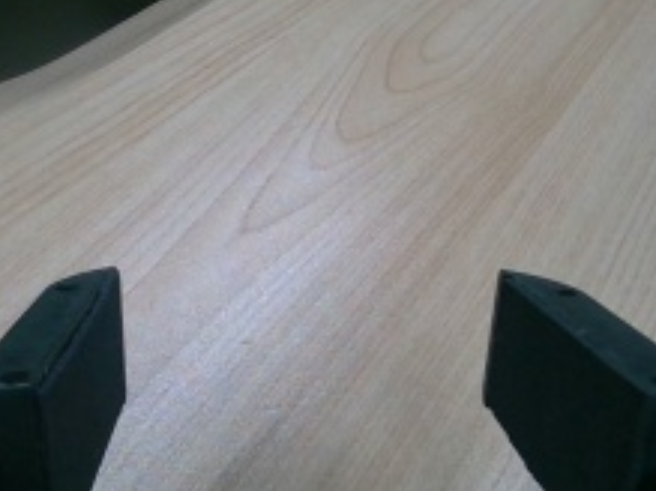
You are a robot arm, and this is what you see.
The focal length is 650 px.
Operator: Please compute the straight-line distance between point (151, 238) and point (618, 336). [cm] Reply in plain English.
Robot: The straight-line distance between point (151, 238) and point (618, 336) is 11.3 centimeters.
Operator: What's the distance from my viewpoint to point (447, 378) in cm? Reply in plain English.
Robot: Along the camera's viewing axis, point (447, 378) is 14.5 centimeters out.
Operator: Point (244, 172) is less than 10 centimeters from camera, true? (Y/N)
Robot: N
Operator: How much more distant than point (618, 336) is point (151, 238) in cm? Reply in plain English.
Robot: How much farther point (151, 238) is than point (618, 336) from the camera: 8.0 centimeters.
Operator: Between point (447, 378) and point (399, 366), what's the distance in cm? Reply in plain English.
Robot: Measured point to point, point (447, 378) and point (399, 366) are 1.1 centimeters apart.
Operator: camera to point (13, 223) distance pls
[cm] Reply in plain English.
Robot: The distance between the lens and point (13, 223) is 15.9 centimeters.
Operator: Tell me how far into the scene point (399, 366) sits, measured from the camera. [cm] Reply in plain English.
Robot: The depth of point (399, 366) is 14.6 centimeters.
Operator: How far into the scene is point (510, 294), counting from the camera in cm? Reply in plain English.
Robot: The picture puts point (510, 294) at a depth of 9.6 centimeters.
